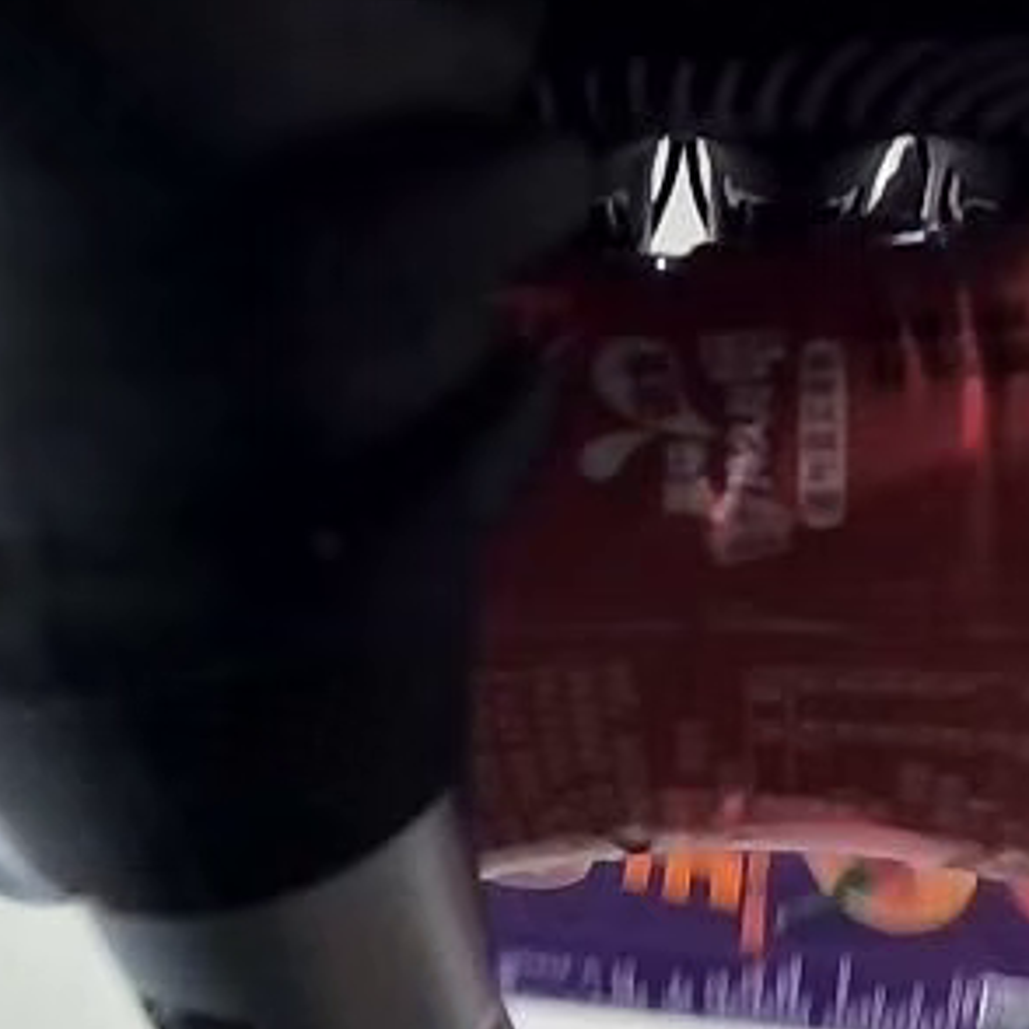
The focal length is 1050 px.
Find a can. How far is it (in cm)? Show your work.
Pixel: (862, 572)
Endpoints: (857, 851), (861, 235)
Apparent span = sqrt((861 - 857)^2 + (851 - 235)^2) = 616 px
Real span ≈ 5.2 cm
Depth = focal length * real span / apparent span = 1050 * 5.2 / 616 = 8.9 cm
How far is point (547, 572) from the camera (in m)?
0.085
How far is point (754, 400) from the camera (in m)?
0.082
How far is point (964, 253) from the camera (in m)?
0.083
